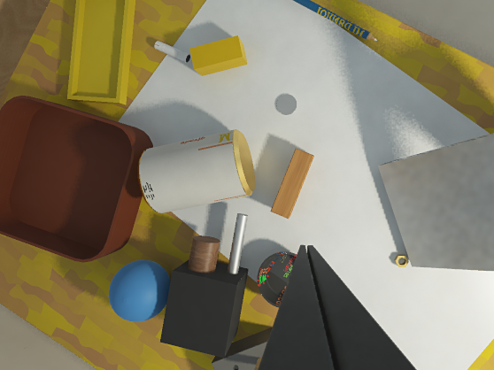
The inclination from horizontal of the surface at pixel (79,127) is 0°.
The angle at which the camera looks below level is 78°.
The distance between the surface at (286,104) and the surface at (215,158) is 11.7 cm.
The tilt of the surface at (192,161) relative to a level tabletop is 15°.
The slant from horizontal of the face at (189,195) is 40°.
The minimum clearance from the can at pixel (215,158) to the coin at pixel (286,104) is 5.2 cm.
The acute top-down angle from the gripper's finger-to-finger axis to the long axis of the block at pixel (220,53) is 13°.
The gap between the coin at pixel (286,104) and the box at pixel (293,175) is 4.2 cm.
